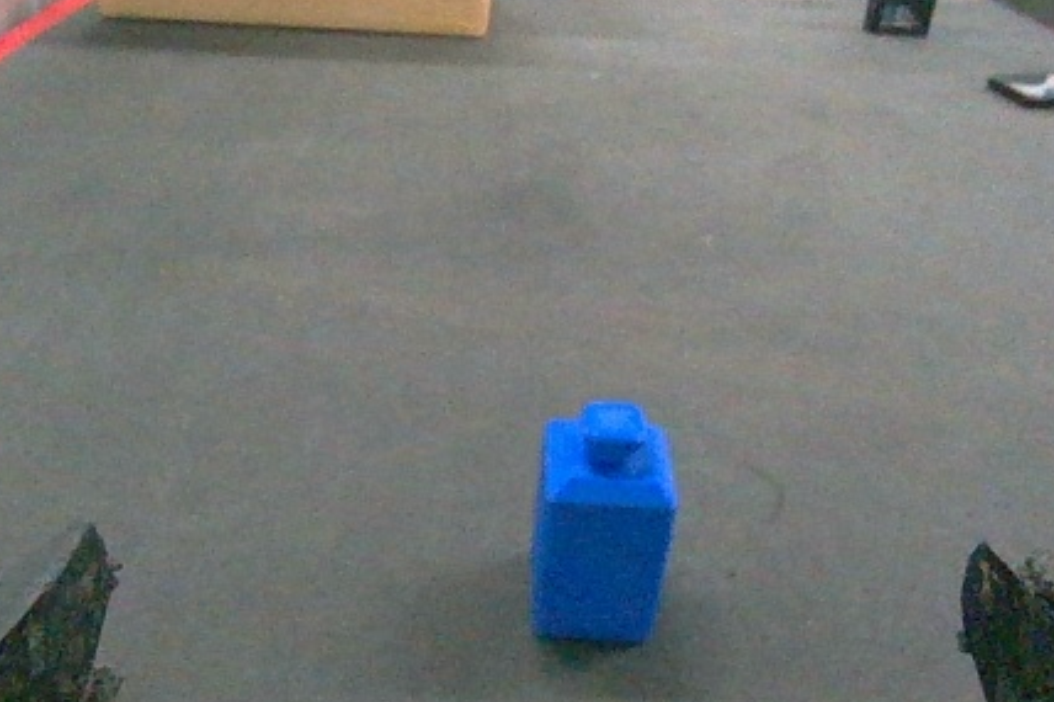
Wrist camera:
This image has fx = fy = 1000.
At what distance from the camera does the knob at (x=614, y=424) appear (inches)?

Roughly 13.5 inches.

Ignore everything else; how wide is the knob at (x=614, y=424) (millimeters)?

21 millimeters wide.

